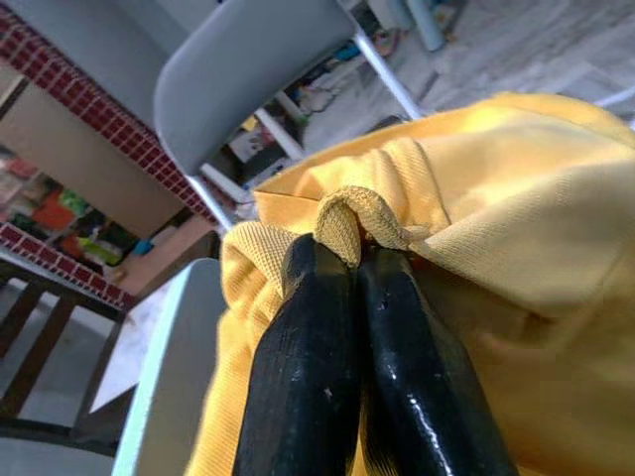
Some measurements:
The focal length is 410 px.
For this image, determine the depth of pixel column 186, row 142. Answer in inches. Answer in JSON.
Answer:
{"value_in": 31.2}
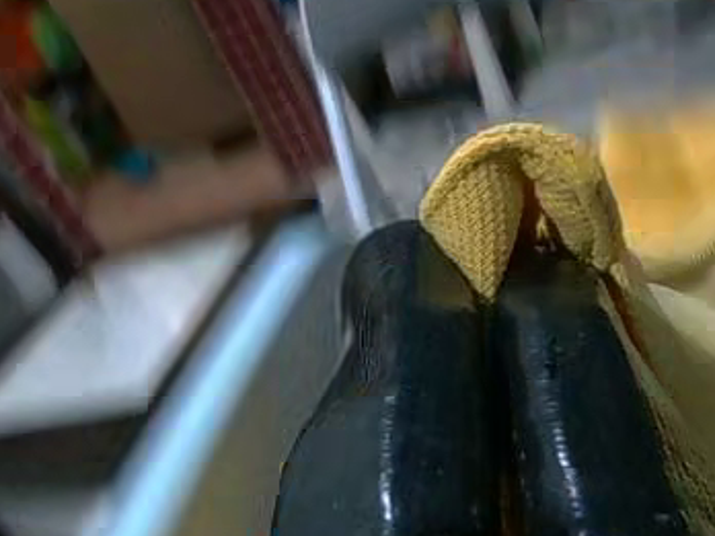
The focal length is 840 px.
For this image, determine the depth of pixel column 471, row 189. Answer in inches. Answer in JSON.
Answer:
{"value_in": 3.2}
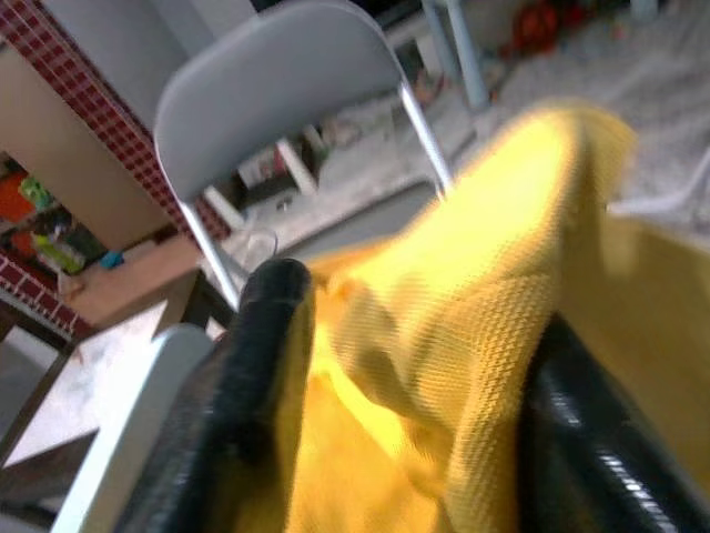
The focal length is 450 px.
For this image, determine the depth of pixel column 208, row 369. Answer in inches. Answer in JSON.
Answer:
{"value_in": 2.6}
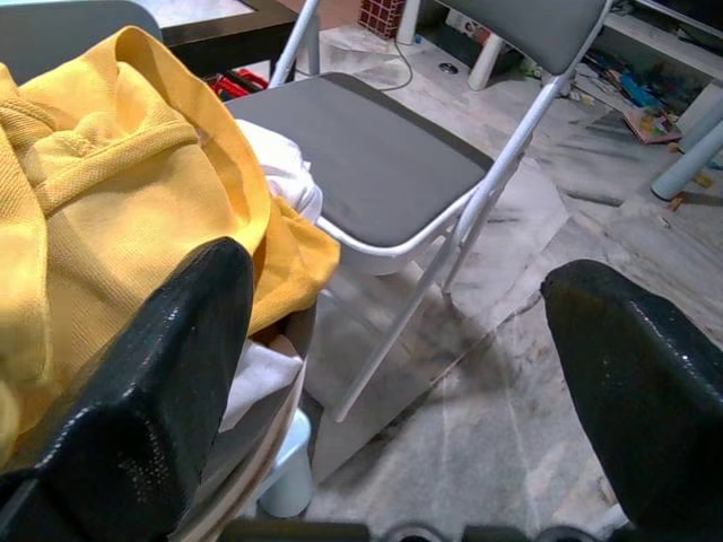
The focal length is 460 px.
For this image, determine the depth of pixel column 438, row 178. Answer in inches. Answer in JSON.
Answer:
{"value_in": 27.0}
